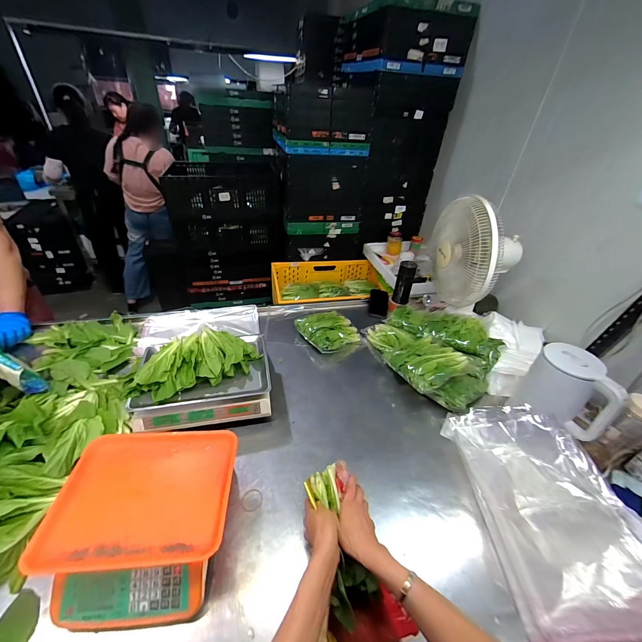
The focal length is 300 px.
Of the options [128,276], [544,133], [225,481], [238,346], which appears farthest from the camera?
[128,276]

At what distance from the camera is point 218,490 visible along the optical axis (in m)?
0.560

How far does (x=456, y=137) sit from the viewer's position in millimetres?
1558

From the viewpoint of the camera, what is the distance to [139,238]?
2.314 metres

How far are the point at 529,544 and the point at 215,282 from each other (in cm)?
187.4

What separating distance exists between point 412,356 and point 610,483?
53.6 centimetres

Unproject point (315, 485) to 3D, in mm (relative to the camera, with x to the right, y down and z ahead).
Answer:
(-11, 344, 619)

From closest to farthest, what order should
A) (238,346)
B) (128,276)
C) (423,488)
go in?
(423,488), (238,346), (128,276)

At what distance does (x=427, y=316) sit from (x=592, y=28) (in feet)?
3.529

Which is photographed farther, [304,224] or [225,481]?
[304,224]

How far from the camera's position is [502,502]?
62.9 cm

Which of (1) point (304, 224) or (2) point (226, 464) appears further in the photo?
(1) point (304, 224)

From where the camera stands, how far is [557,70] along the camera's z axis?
1.092m

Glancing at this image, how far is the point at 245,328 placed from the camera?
1.158 metres

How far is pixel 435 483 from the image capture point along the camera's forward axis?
0.709 metres

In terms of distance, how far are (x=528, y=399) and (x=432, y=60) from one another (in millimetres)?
1532

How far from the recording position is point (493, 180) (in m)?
1.374

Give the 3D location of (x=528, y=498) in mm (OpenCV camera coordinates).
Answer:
(458, 390, 652)

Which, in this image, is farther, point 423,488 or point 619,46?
point 619,46

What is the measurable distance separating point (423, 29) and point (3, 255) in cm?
189.8

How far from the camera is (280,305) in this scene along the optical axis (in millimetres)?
1300

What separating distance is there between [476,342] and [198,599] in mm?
959

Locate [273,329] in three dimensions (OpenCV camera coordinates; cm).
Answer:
(-18.7, 3.5, 116.3)
